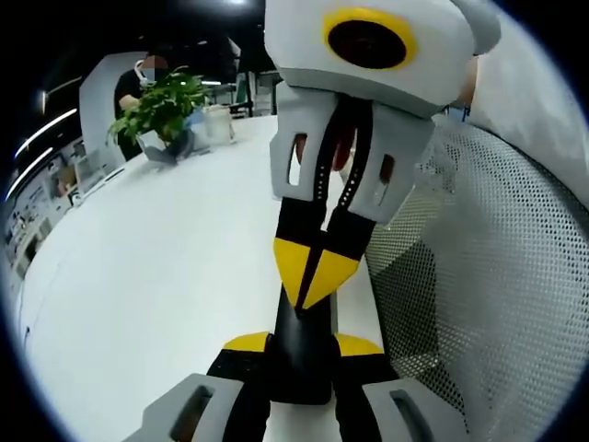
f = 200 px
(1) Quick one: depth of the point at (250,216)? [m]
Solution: 0.235
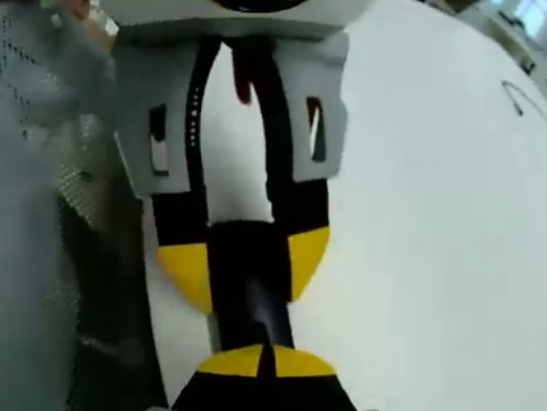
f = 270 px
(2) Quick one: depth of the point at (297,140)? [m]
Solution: 0.100
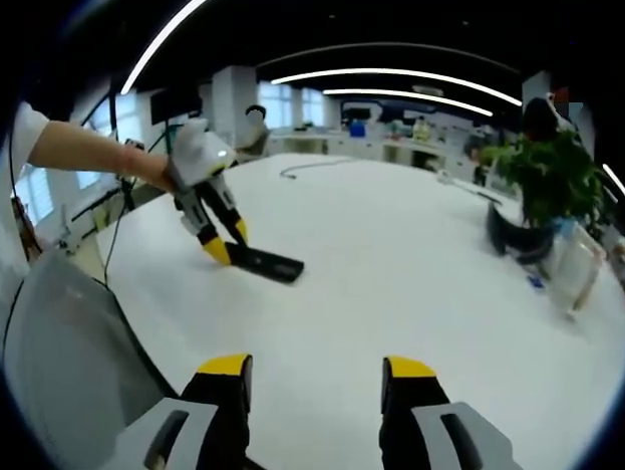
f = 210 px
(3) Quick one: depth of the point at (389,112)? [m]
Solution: 4.186
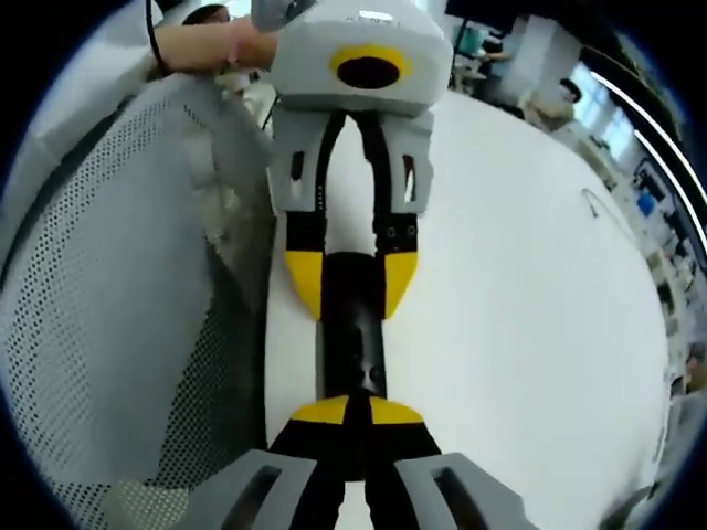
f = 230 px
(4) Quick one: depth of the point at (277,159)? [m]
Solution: 0.103
